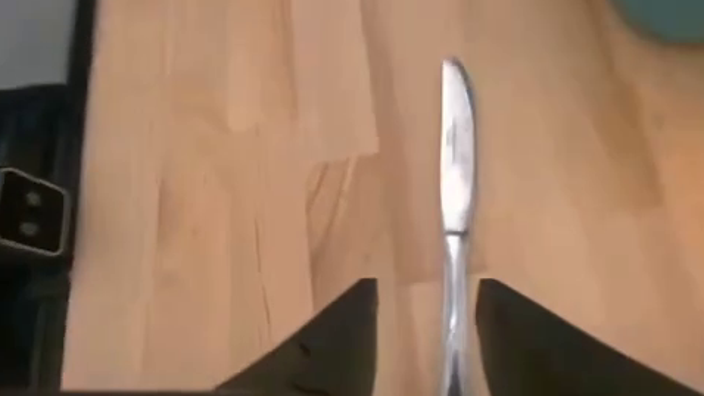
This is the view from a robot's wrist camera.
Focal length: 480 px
3D dist point (77, 225) to point (92, 217): 0.4 inches
d(point (31, 379), point (240, 81)): 8.4 inches
point (77, 225) depth estimate: 12.1 inches
more distant: point (240, 81) or point (679, 392): point (240, 81)
point-to-point distance point (292, 329)–point (679, 392): 8.3 inches
measured depth of point (292, 329): 9.9 inches
distance from camera to point (31, 379): 10.8 inches
